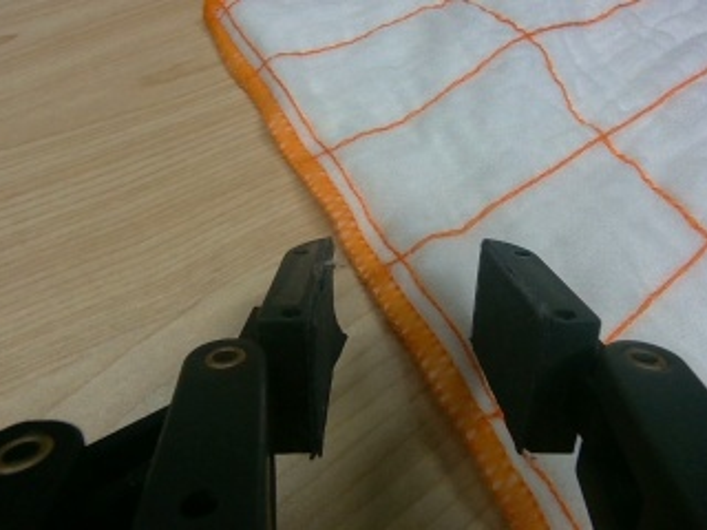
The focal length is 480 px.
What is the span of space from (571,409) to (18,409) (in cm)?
12.0

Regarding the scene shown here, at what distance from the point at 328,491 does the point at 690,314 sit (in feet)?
0.327

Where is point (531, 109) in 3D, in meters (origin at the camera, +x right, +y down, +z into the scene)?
(0.059, -0.052, 0.158)

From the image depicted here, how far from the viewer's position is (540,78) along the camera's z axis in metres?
0.166

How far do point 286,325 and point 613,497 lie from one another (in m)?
0.051

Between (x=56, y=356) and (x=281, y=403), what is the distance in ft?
0.248

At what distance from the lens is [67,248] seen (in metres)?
0.135

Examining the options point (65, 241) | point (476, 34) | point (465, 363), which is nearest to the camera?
point (465, 363)

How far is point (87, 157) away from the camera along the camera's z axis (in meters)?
0.153

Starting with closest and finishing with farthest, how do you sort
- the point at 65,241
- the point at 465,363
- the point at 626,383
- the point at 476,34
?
the point at 626,383, the point at 465,363, the point at 65,241, the point at 476,34

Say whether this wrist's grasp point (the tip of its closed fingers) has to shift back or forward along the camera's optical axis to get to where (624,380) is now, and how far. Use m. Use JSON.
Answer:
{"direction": "back", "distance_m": 0.048}

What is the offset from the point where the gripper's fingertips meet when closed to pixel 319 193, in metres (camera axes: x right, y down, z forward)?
(-0.022, -0.027, 0.027)

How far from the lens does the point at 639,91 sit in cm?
16.1

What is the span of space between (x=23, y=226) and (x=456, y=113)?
137 mm

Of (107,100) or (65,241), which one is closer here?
(65,241)

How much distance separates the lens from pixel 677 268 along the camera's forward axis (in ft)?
0.416

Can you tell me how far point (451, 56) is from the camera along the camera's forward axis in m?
0.173

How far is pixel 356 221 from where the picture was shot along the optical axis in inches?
5.40

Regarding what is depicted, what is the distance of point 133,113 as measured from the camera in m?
0.162

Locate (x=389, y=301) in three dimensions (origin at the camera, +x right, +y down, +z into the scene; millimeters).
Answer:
(10, 9, 124)

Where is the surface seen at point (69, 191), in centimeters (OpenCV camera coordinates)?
(-8.6, -2.3, 14.6)

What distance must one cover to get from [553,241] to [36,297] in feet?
0.463

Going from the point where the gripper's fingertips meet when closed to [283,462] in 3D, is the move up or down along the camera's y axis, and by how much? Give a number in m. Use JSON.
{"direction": "down", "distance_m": 0.037}

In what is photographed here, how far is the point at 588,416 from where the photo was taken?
0.229ft

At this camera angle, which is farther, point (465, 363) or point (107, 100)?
point (107, 100)

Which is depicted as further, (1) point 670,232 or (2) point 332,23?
(2) point 332,23

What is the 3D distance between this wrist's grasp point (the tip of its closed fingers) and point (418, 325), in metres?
0.013
